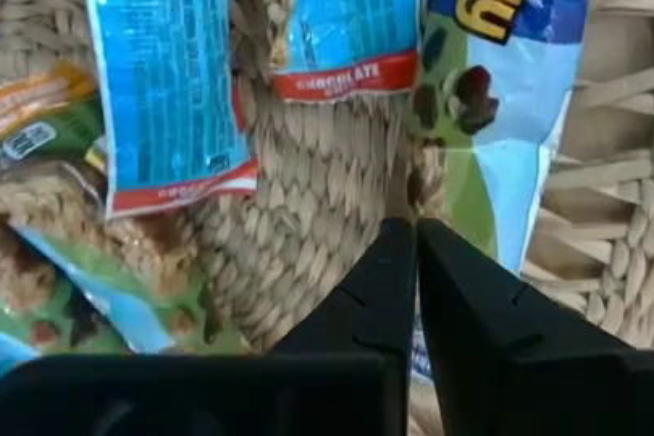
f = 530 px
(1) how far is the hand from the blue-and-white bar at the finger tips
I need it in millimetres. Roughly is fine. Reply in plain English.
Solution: roughly 40 mm
